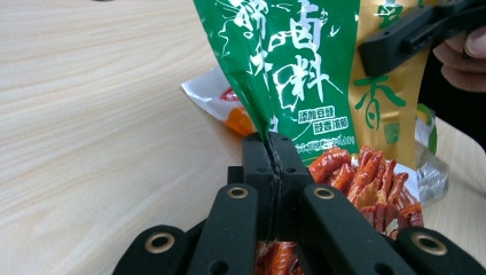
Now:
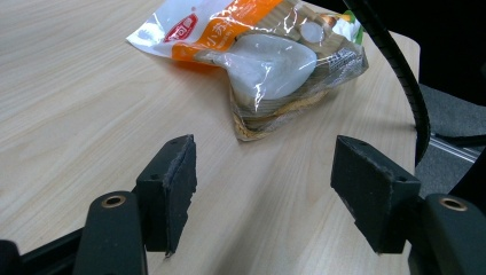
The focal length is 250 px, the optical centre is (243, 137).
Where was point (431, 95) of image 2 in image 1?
hidden
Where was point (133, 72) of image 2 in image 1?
[182, 131]
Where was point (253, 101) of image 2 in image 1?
hidden
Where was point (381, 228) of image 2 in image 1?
on the gripper
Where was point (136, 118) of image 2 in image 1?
[178, 197]
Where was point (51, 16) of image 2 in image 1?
[109, 41]
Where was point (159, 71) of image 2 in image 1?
[211, 134]
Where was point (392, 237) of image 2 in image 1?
on the gripper
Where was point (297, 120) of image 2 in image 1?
hidden
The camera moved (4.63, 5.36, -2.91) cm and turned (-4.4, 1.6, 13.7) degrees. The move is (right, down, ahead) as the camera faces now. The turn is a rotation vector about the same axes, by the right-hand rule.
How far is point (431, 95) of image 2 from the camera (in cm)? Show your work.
Same point in image 1: hidden, so can't triangulate
Estimated depth ~ 141.7 cm
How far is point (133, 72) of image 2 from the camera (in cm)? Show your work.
Same point in image 1: (182, 131)
Lens distortion: small
Without the rotation = (182, 131) rotated by (4.4, -1.6, -13.7) degrees = (172, 127)
Shift in y = 127 - 72 = 55 px
Pixels from centre = 127 - 137 = -10 px
Depth = (focal length * move down - pixels from centre * move ahead) / shift = (250 * 5.36 - (-10) * (-2.91)) / 55 = (1340 - 29.1) / 55 = 1310.9 / 55 = 23.8 cm
